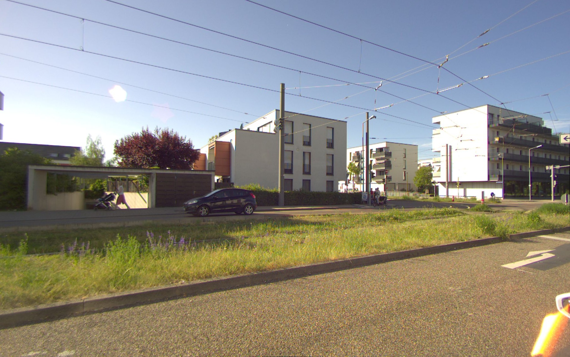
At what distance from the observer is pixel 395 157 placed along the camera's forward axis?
77.0 metres

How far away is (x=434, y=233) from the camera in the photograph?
26.8 feet

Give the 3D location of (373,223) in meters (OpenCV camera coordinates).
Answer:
(3.51, 1.67, 11.88)

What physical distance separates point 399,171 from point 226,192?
230 feet

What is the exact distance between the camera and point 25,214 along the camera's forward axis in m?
14.2

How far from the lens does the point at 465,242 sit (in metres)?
7.33

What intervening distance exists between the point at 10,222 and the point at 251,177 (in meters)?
18.1

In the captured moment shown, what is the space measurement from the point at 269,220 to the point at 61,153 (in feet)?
215

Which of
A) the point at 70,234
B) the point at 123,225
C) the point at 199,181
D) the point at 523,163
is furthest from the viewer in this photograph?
the point at 523,163

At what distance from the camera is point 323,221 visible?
11800 millimetres

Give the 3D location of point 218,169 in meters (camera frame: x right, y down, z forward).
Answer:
(-6.46, -1.04, 27.30)

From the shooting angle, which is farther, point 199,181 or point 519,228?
point 199,181

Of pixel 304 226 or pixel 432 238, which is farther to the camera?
pixel 304 226

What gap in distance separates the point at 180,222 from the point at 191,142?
719 inches

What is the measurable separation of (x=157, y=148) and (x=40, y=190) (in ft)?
30.6

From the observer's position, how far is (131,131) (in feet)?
96.0

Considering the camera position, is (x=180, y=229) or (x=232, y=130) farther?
(x=232, y=130)

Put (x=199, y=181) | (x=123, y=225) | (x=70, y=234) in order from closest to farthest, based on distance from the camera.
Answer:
(x=70, y=234) < (x=123, y=225) < (x=199, y=181)

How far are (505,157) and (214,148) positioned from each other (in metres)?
52.8

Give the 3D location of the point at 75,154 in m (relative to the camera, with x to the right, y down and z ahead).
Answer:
(-35.69, -4.17, 49.32)

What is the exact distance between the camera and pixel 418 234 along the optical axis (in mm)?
7830

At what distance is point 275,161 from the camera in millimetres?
29054

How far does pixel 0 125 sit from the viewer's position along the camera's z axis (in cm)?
2828
